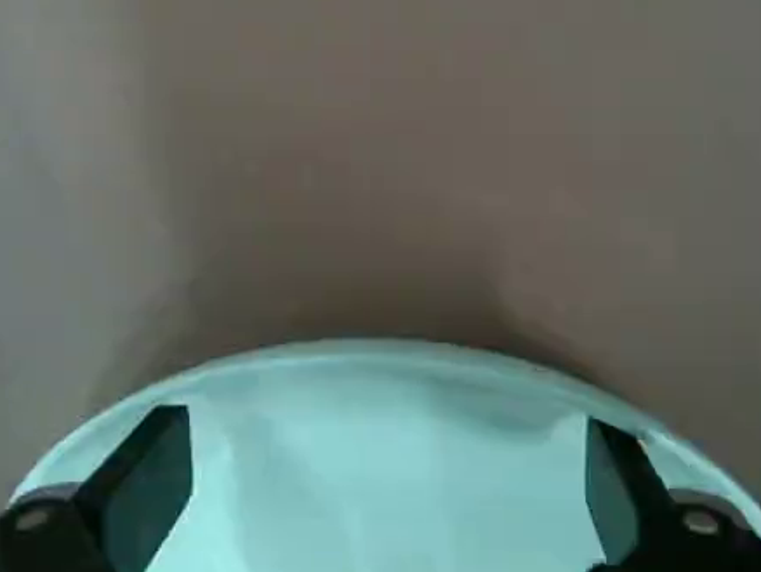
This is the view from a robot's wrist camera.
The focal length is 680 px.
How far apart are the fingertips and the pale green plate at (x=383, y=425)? 0.5 centimetres
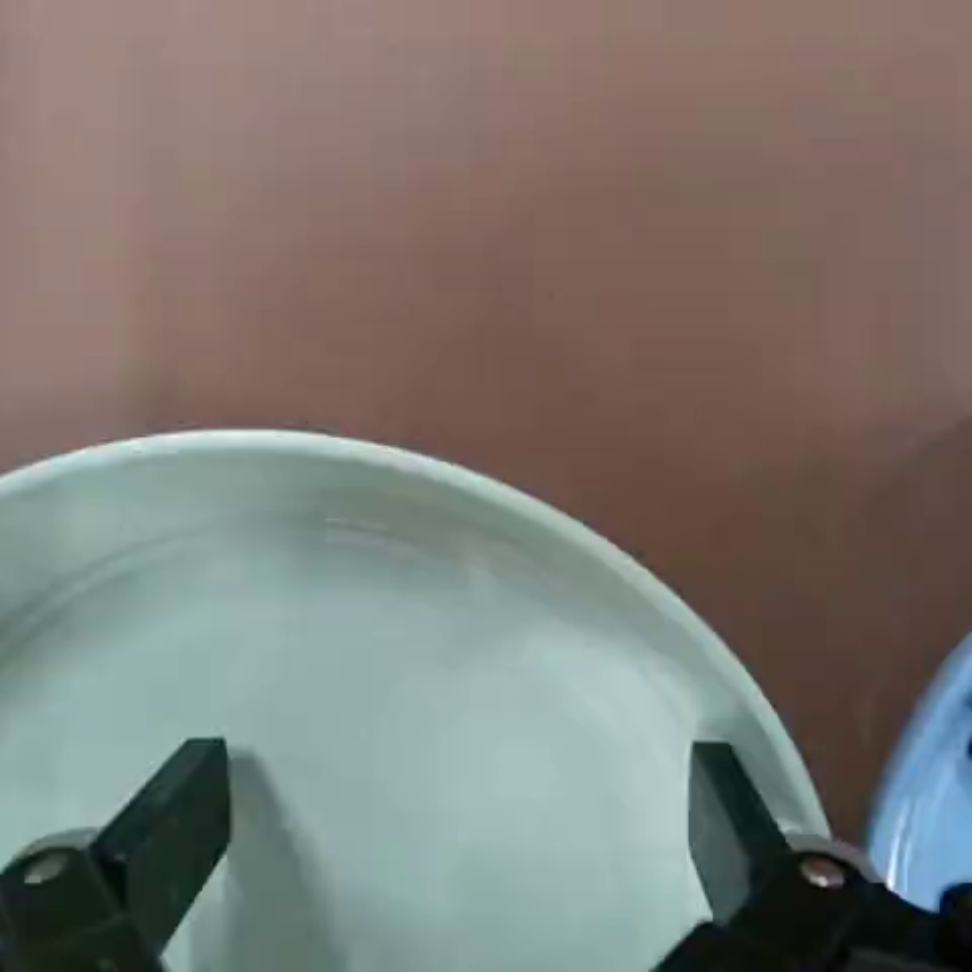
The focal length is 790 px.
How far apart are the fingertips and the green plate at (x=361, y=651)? 3.1 centimetres
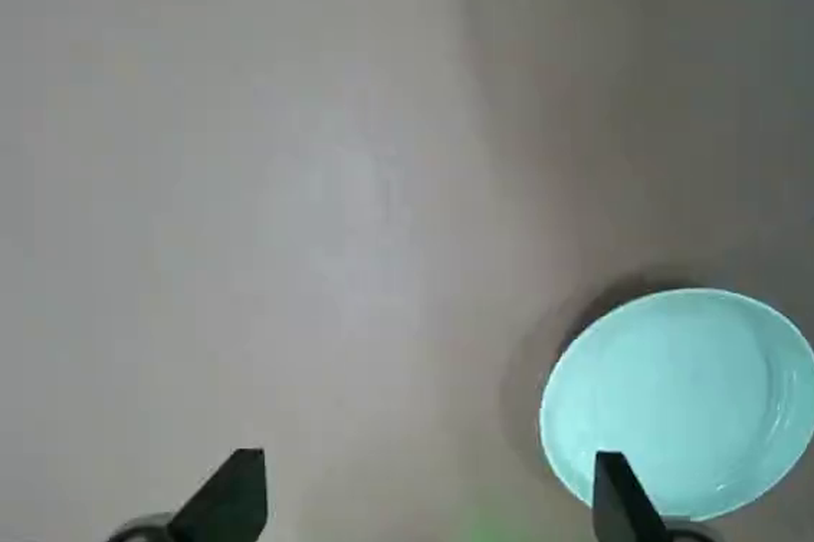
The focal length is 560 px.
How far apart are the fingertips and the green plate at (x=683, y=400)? 31.0 centimetres
